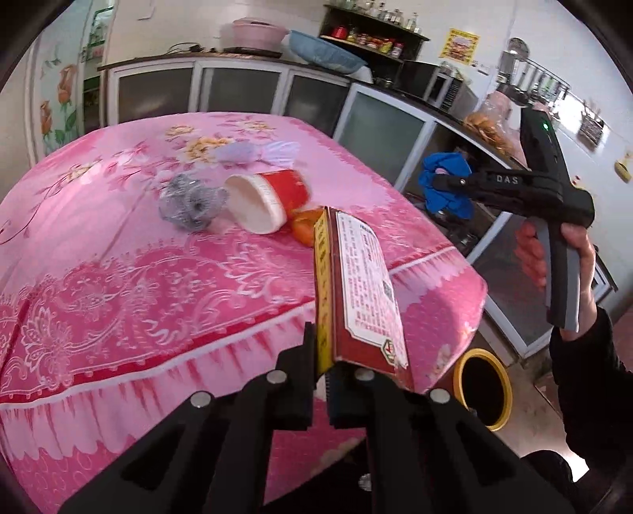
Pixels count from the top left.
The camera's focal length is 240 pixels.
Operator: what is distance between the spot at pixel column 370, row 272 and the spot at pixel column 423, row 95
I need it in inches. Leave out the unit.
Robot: 55.5
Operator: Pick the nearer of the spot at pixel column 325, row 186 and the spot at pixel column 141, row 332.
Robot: spot at pixel column 141, row 332
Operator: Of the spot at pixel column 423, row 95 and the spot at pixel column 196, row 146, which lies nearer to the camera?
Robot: spot at pixel column 196, row 146
